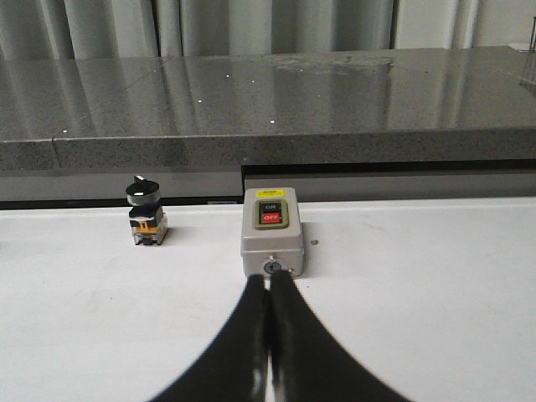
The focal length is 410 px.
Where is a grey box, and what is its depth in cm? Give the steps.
Pixel: (272, 230)
Edge pixels: (241, 233), (302, 231)
Span in pixels = sqrt((302 - 241)**2 + (233 - 231)**2) = 61 px
Actual span ~ 5.8 cm
Depth = focal length * actual span / span in pixels = 410 * 5.8 / 61 = 39.0 cm
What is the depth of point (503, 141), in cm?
49.1
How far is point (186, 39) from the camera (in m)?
1.046
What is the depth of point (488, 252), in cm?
43.3
